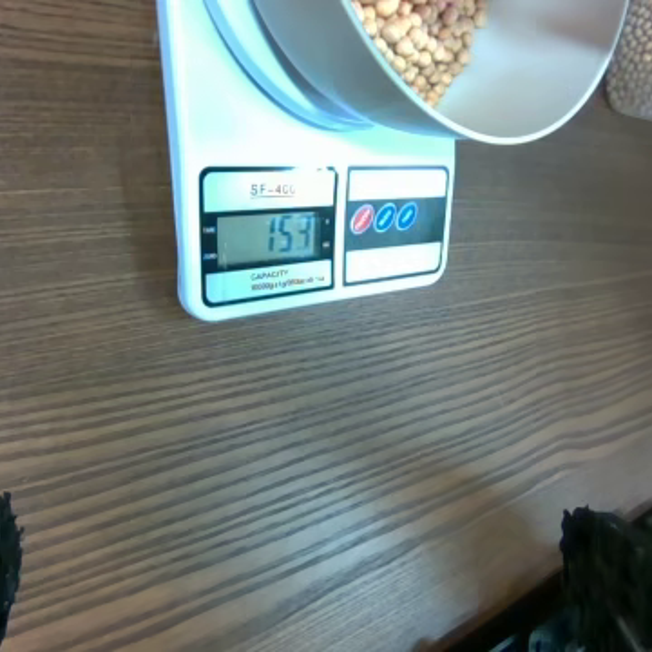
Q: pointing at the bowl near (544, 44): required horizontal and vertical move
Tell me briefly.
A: You'd go 99 mm right and 71 mm up.
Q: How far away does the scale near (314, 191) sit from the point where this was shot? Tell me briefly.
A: 254 mm.
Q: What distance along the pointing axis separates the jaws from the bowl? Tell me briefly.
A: Roughly 199 mm ahead of the tips.
